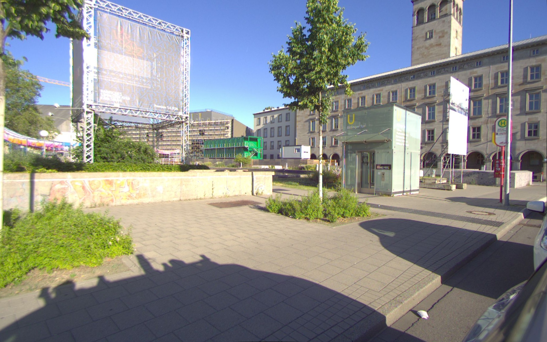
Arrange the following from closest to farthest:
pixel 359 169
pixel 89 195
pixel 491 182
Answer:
pixel 89 195 < pixel 359 169 < pixel 491 182

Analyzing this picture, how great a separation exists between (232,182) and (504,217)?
339 inches

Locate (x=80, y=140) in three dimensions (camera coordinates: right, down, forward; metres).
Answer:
(-10.08, -1.41, 15.08)

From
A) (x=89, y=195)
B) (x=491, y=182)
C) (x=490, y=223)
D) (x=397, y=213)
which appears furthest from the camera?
(x=491, y=182)

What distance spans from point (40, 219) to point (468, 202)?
43.9 ft

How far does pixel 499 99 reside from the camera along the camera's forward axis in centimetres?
4550

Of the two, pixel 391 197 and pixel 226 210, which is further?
pixel 391 197

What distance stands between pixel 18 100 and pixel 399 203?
69.8m

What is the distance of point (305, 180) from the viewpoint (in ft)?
62.8

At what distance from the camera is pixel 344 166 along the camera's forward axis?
15057 mm

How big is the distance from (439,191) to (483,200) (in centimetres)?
390

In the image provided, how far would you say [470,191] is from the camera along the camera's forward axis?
53.2 feet

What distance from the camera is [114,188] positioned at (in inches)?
320

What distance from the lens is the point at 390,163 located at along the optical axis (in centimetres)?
1336

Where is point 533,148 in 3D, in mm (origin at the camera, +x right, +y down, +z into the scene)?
(39655, -2817, 42515)

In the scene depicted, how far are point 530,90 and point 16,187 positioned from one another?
59.2m

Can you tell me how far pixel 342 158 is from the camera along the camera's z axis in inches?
596

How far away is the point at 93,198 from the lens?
779cm

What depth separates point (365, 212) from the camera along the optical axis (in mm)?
8022

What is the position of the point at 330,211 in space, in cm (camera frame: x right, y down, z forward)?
(157, 107, 730)

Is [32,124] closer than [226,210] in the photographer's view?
No

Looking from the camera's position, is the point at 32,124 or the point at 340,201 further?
the point at 32,124

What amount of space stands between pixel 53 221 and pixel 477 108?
6422 centimetres
